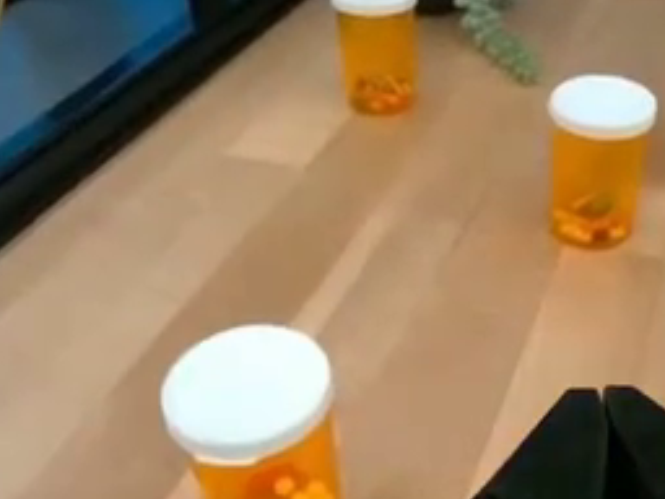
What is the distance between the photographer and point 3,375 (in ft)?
1.148

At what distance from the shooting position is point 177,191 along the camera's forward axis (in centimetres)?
44.5

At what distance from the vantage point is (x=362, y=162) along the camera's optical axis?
0.452 metres

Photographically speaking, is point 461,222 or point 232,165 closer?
point 461,222

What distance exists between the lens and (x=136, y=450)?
1.026ft

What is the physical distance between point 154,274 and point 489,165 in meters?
0.175

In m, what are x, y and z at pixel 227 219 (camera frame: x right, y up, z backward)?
(-0.048, 0.014, -0.420)

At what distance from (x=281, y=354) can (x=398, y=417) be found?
0.075 meters

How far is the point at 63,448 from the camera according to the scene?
1.040ft

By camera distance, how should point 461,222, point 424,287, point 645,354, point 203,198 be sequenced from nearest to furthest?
point 645,354, point 424,287, point 461,222, point 203,198

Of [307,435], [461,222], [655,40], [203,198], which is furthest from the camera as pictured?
[655,40]

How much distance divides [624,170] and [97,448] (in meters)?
0.235

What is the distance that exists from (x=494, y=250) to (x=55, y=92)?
2330 millimetres

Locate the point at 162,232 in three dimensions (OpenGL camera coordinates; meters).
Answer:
(-0.077, 0.008, -0.417)

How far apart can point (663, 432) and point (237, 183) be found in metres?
0.374

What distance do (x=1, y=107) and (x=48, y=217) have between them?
219.3 centimetres

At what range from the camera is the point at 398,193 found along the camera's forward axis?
0.426 meters

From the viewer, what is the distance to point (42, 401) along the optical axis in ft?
1.107

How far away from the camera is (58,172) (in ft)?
1.471

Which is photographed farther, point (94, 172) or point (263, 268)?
point (94, 172)

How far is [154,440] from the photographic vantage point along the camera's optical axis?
315 millimetres

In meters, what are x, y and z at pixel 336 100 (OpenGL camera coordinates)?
(0.004, 0.088, -0.510)

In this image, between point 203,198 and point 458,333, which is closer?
point 458,333
